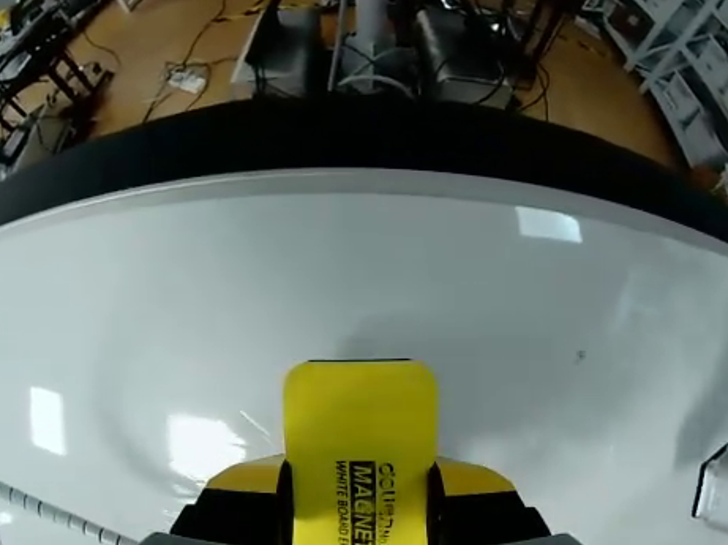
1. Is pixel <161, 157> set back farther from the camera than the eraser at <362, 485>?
yes
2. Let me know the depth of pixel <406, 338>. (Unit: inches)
6.0 inches
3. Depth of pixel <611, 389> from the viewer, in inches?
5.7 inches
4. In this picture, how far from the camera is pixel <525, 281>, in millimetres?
162 millimetres
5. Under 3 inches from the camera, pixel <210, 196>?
no
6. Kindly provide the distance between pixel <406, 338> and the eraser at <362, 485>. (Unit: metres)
0.079 metres
